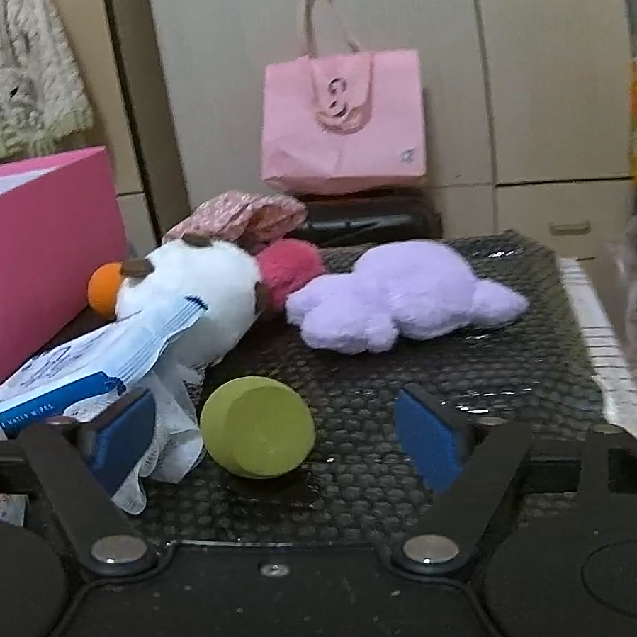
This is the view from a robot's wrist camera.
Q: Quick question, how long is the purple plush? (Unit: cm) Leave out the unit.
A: 10.5
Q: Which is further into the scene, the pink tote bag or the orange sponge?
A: pink tote bag
